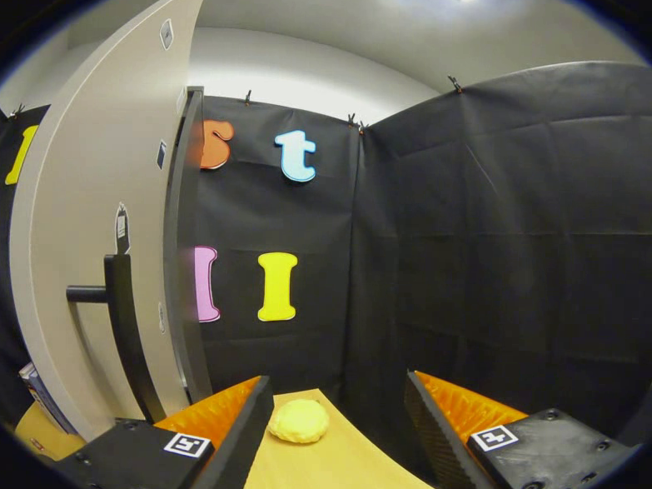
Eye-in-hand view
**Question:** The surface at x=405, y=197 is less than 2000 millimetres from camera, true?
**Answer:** Yes.

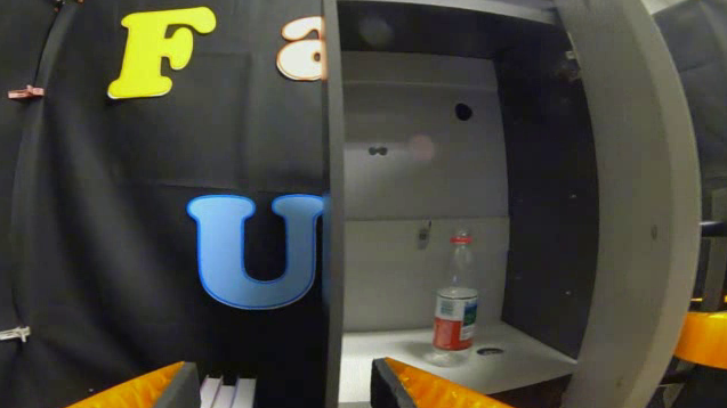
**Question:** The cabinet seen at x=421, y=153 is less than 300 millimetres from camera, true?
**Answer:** No.

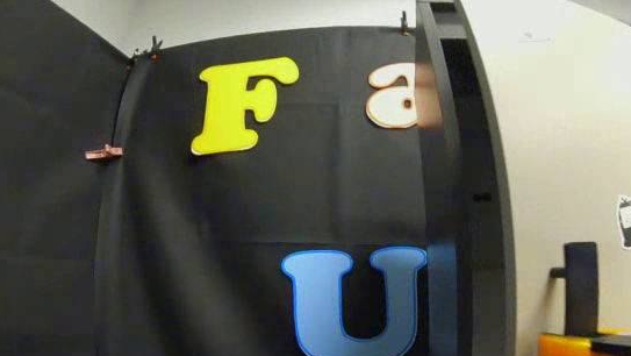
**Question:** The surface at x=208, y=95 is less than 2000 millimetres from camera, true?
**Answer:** Yes.

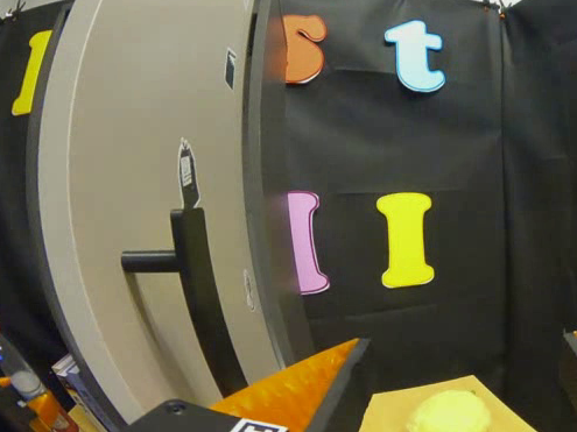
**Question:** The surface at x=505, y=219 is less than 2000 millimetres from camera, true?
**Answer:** Yes.

